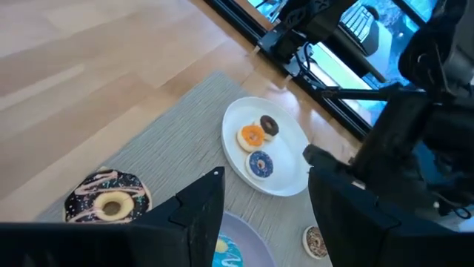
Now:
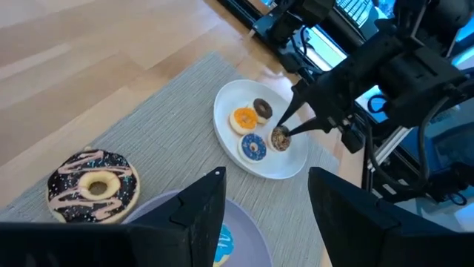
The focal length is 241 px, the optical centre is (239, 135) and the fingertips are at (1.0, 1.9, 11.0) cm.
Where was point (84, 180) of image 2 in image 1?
[99, 201]
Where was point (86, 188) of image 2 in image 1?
[101, 209]
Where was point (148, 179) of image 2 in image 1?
[159, 198]
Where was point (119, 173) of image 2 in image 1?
[133, 194]
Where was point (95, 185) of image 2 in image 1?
[109, 205]
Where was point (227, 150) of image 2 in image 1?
[235, 167]
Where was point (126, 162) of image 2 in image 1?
[139, 181]
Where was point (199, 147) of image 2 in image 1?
[208, 165]
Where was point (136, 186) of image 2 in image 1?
[149, 206]
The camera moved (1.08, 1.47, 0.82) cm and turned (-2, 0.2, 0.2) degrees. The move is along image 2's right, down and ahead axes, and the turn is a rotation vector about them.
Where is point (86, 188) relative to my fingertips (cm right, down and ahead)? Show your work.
Same point in image 1: (101, 209)
Lens distortion: small
Without the rotation = (101, 209) rotated by (2, -0.2, -0.2) degrees = (102, 201)
Parallax in x = 102 - 86 = 16 px
Pixels from centre = 102 - 239 = -137 px
Depth = (focal length * move right - pixels from centre * move ahead) / parallax = (241 * 1.08 - (-137) * 0.82) / 16 = (260.28 - (-112.34)) / 16 = 372.62 / 16 = 23.3 cm
Right of the camera ~ -15.0 cm
Down from the camera ~ 5.2 cm
From the fingertips = (right, down, depth) - fingertips = (-15.0, 5.2, 23.3) - (1.0, 1.9, 11.0) = (-16.0, 3.3, 12.3) cm
Between the fingers? no
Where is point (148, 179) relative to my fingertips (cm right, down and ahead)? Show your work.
Same point in image 1: (159, 198)
Lens distortion: small
Without the rotation = (159, 198) rotated by (2, -0.2, -0.2) degrees = (159, 189)
Parallax in x = 159 - 148 = 11 px
Pixels from centre = 159 - 239 = -80 px
Depth = (focal length * move right - pixels from centre * move ahead) / parallax = (241 * 1.08 - (-80) * 0.82) / 11 = (260.28 - (-65.6)) / 11 = 325.88 / 11 = 29.6 cm
Right of the camera = (x - centre x) * depth / focal length = (148 - 239) * 29.6 / 241 = -11.2 cm
Down from the camera = (y - centre y) * depth / focal length = (179 - 135) * 29.6 / 241 = 5.4 cm
From the fingertips = (right, down, depth) - fingertips = (-11.2, 5.4, 29.6) - (1.0, 1.9, 11.0) = (-12.2, 3.5, 18.6) cm
Between the fingers? no
